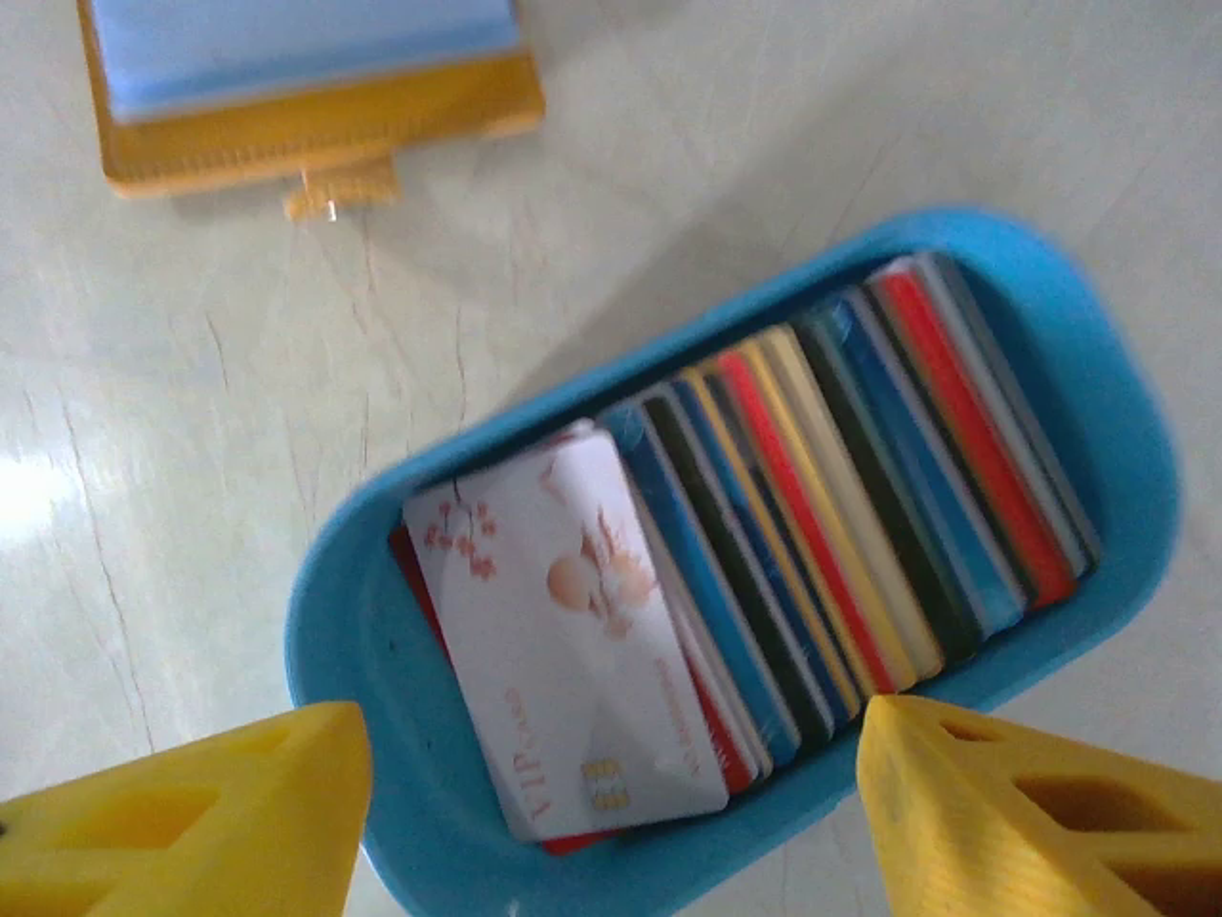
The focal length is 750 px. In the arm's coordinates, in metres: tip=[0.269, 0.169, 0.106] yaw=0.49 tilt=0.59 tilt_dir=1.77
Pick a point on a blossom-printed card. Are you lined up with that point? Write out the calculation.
Blossom-printed card: at (531, 553)
Spot straight below the gripper: (549, 653)
Gap right in the picture ≈ -0.005 m
Gap up in the picture ≈ 0.023 m
Picture right, in the arm's axes = (cos(yaw), sin(yaw)) = (cos(0.49), sin(0.49)) = (0.882, 0.471)
Picture up, in the arm's axes = (-sin(yaw), cos(yaw)) = (-0.471, 0.882)
Move = gap right × picture right + gap up × picture up = -0.005 × (0.882, 0.471) + 0.023 × (-0.471, 0.882) = (-0.015, 0.018) m
New position = tip + move = (0.269, 0.169) + (-0.015, 0.018) = (0.254, 0.187) m
Length of the move = √((-0.015)² + 0.018²) = 0.023 m
Lined up (within 0.02 m)? 0.023 ≥ 0.02, so no
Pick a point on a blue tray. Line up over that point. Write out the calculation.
Blue tray: at (440, 845)
Spot straight below the gripper: (549, 653)
Gap right in the picture ≈ -0.024 m
Gap up in the picture ≈ -0.038 m
Picture right, in the arm's axes = (cos(yaw), sin(yaw)) = (cos(0.49), sin(0.49)) = (0.882, 0.471)
Picture up, in the arm's axes = (-sin(yaw), cos(yaw)) = (-0.471, 0.882)
Move = gap right × picture right + gap up × picture up = -0.024 × (0.882, 0.471) + (-0.038) × (-0.471, 0.882) = (-0.003, -0.045) m
New position = tip + move = (0.269, 0.169) + (-0.003, -0.045) = (0.266, 0.124) m
Length of the move = √((-0.003)² + (-0.045)²) = 0.045 m
Lined up to begin with (within 0.02 m)? 0.045 ≥ 0.02, so no
